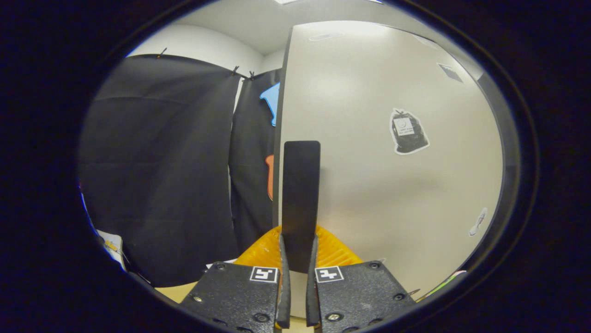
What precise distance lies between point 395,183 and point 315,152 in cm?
8.4

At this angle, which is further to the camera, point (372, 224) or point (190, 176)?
point (190, 176)

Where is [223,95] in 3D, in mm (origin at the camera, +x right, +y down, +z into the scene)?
(-317, -363, 509)

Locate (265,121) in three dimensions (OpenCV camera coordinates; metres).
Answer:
(-0.131, -0.228, 0.573)

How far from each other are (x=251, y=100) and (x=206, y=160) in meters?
0.350

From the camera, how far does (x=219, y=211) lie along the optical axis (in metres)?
0.510

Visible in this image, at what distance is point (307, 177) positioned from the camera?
11.2cm

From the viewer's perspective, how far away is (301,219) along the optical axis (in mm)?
114

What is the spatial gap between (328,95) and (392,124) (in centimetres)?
7.6

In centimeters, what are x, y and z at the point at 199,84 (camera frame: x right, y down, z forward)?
(-39.6, -39.1, 40.3)

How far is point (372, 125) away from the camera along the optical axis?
125 mm

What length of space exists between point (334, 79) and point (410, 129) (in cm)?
10.7

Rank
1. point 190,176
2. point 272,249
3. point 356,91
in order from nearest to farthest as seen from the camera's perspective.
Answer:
point 272,249 → point 356,91 → point 190,176

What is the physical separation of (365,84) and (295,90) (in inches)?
3.36

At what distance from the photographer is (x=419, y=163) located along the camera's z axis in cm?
10.7

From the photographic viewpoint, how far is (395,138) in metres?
0.117

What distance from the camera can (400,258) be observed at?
108 millimetres

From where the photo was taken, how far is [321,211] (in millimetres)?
141

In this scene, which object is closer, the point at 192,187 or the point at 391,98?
the point at 391,98

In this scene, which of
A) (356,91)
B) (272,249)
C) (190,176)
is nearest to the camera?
(272,249)

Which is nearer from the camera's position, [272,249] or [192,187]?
[272,249]

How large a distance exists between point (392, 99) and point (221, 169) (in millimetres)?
582

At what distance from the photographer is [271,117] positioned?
57.1cm
